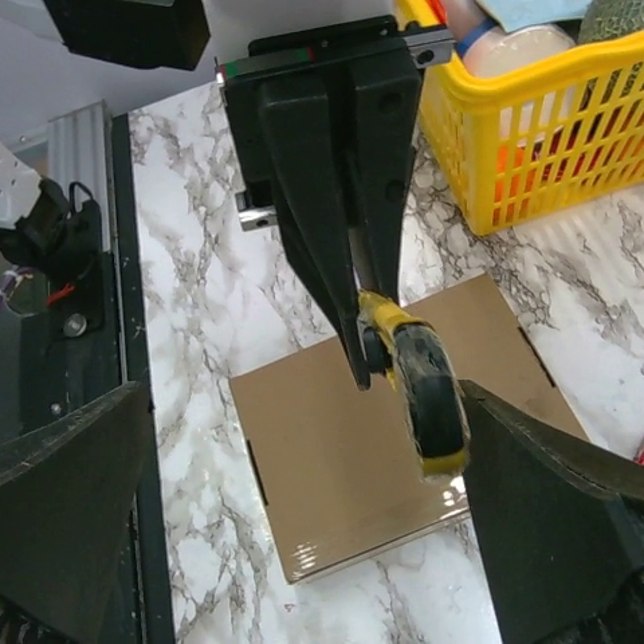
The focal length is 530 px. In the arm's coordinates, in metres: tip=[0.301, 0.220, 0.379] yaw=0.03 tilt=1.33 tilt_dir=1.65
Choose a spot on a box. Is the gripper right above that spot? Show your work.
Box: at (345, 493)
Spot straight below the gripper: (384, 513)
Offset right in the picture: about -0.031 m
Offset up in the picture: about 0.017 m
Picture right, in the arm's axes = (cos(yaw), sin(yaw)) = (cos(0.03), sin(0.03)) = (1.000, 0.030)
Picture up, in the arm's axes = (-sin(yaw), cos(yaw)) = (-0.030, 1.000)
Move = offset right * picture right + offset up * picture up = -0.031 * (1.000, 0.030) + 0.017 * (-0.030, 1.000) = (-0.032, 0.016) m
Target = tip + move = (0.301, 0.220) + (-0.032, 0.016) = (0.269, 0.236) m
Length of the move = sqrt((-0.032)^2 + 0.016^2) = 0.036 m
Lined up (within 0.02 m)? 0.036 >= 0.02, so no
